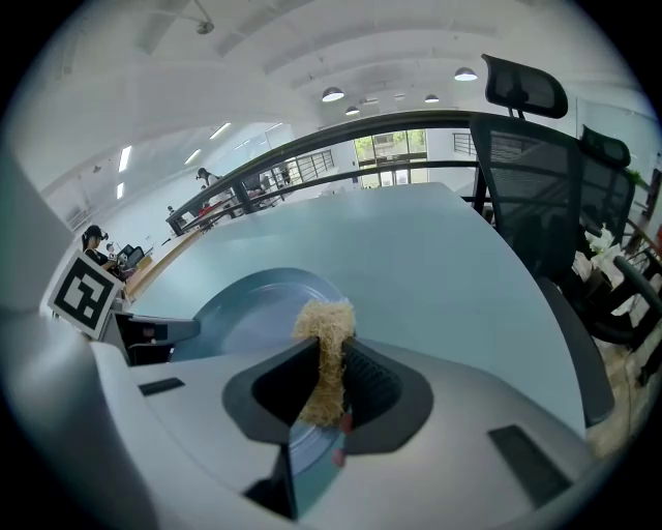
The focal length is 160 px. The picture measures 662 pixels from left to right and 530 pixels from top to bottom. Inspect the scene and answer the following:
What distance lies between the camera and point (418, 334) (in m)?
0.135

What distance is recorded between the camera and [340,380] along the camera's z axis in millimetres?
93

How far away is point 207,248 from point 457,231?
79.6cm

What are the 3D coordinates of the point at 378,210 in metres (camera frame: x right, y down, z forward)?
(0.119, -0.120, 0.378)

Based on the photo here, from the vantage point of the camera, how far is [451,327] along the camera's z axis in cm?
12.8

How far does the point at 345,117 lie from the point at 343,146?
3.777 feet

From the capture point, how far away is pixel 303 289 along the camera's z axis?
0.205 metres

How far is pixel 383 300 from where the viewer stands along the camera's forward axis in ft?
0.587

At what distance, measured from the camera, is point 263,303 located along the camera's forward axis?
0.696 feet

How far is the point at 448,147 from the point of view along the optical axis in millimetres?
4179

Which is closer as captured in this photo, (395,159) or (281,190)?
(281,190)

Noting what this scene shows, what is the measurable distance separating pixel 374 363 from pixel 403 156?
22.769ft

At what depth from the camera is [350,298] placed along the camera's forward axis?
19.4 centimetres

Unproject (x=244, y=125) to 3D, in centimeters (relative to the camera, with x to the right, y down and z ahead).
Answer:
(-267.4, -406.8, 353.7)

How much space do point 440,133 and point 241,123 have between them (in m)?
6.739

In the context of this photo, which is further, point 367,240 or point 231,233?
point 231,233

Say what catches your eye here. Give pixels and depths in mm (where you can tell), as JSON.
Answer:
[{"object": "black office chair", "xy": [538, 176]}, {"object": "plate", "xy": [258, 304], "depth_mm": 213}, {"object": "sponge", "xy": [327, 352], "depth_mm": 97}]

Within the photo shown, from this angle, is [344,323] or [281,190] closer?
[344,323]
